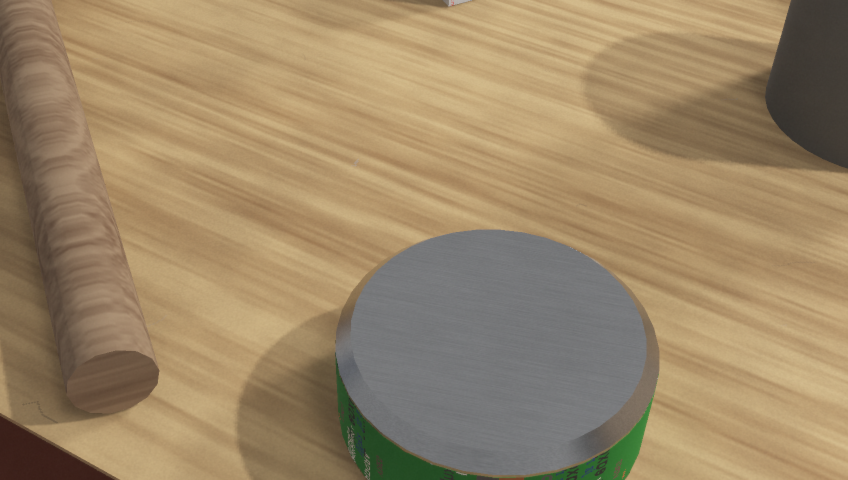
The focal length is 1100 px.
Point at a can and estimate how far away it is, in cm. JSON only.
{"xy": [494, 363], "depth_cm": 27.8}
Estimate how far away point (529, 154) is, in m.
0.396
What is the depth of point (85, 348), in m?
0.293
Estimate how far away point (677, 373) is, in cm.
32.2
